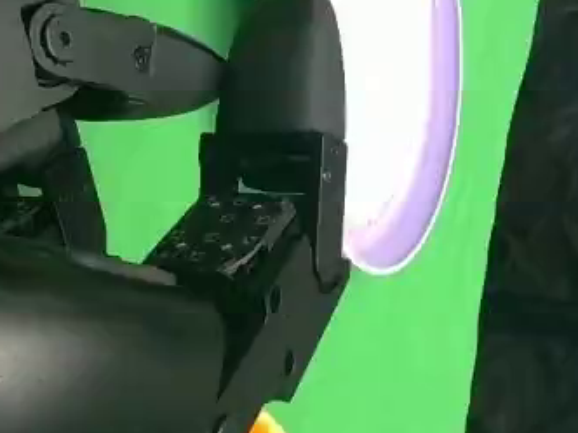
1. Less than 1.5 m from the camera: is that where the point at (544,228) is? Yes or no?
yes
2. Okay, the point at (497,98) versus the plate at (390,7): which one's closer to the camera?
plate at (390,7)
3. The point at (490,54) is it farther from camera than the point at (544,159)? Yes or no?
no
